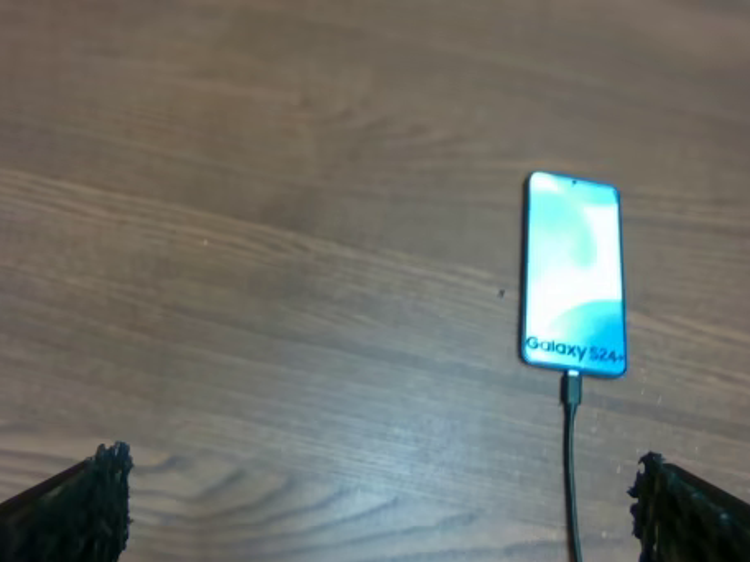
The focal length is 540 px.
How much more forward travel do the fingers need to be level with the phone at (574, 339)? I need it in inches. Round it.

I'd say 10 inches.

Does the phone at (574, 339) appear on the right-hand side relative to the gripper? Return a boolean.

True

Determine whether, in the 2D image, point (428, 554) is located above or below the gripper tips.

In the 2D image, point (428, 554) is below the gripper tips.

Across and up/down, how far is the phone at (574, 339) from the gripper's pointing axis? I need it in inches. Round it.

The gripper should go 5 inches to the right and 5 inches down.

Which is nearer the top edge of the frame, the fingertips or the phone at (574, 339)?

The phone at (574, 339) is nearer the top of the frame than the fingertips.

